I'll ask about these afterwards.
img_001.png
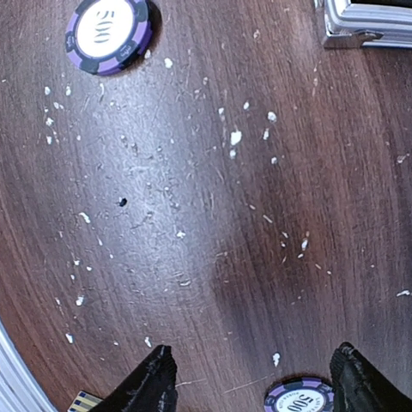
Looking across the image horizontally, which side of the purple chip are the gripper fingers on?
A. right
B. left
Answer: A.
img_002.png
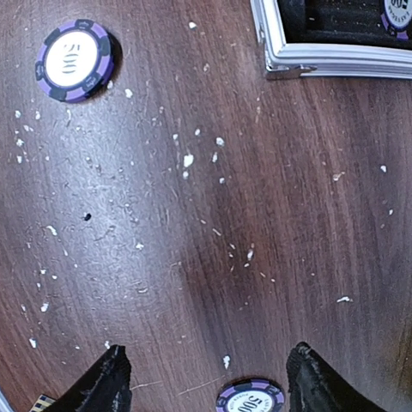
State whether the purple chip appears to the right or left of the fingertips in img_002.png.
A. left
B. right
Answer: A.
